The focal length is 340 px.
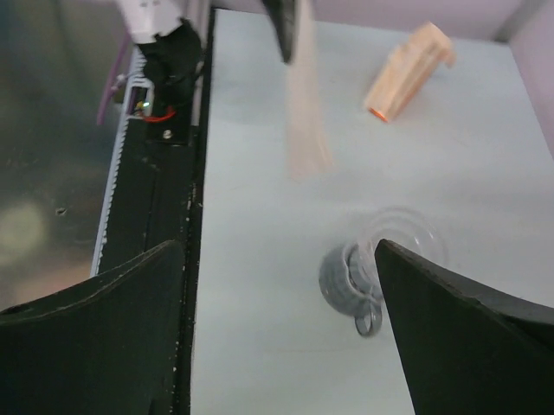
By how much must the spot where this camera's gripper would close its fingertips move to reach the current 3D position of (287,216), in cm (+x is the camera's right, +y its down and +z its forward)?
(1.3, -0.5, 40.6)

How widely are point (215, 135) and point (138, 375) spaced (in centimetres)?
53.1

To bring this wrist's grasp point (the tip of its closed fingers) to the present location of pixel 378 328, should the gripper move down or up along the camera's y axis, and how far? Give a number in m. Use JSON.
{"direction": "down", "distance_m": 0.138}

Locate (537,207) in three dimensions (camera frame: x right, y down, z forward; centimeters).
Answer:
(48.4, -0.3, 63.2)

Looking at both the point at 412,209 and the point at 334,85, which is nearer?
the point at 412,209

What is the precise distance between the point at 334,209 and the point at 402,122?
24.7 centimetres

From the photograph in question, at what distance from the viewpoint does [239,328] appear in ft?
1.573

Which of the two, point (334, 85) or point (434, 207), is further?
point (334, 85)

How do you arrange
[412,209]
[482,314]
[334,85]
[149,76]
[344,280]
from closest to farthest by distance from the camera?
[482,314] < [344,280] < [149,76] < [412,209] < [334,85]

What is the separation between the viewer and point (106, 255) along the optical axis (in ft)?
1.604

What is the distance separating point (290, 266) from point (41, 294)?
35.1cm

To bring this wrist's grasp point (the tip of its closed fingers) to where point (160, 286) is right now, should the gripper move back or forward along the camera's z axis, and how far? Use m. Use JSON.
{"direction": "back", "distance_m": 0.026}

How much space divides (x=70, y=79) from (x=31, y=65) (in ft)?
0.248

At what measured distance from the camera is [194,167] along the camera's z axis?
56.4cm

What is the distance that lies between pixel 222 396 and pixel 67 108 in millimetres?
528

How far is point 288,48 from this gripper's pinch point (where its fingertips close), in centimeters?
15.7

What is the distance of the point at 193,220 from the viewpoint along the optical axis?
53.4 centimetres

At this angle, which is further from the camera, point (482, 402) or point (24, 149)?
point (24, 149)

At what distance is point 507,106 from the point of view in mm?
725

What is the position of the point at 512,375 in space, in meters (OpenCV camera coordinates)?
(0.044, 0.032, 0.063)

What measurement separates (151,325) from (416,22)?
0.945 m

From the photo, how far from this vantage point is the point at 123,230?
506mm

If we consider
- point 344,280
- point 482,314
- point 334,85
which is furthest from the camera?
point 334,85

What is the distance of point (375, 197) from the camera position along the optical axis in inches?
23.27

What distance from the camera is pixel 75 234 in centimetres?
49.6

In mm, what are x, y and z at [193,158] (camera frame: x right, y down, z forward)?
(-147, -86, 569)

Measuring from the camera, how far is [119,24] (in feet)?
2.176
